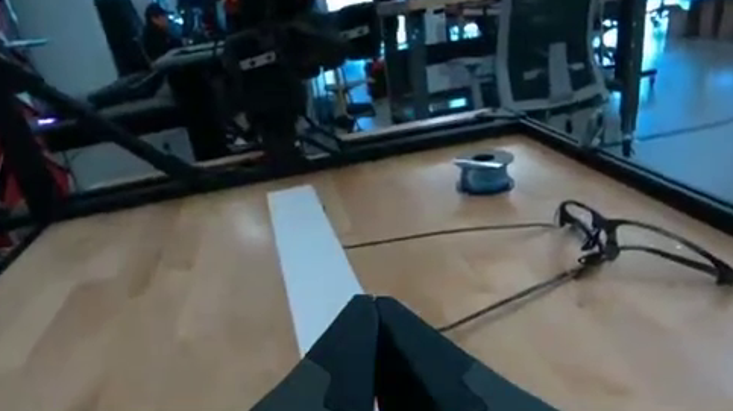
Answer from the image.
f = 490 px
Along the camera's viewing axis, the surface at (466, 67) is 3.03 metres out.
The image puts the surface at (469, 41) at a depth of 3.02 metres.
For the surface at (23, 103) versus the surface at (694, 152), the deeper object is the surface at (694, 152).
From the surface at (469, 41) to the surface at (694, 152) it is 1.45 metres.
